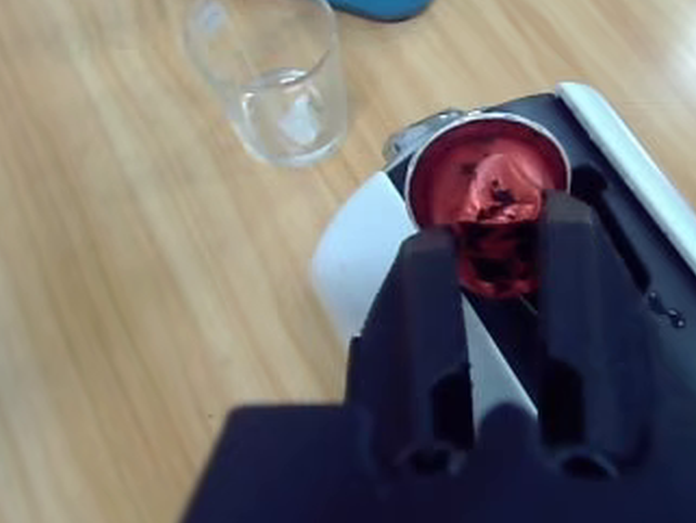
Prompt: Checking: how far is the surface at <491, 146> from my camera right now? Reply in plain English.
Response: It's roughly 0.12 m from the lens.

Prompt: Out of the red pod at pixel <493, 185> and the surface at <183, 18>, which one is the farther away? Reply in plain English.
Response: The surface at <183, 18>.

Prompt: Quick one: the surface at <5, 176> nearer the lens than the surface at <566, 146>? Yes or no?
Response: No.

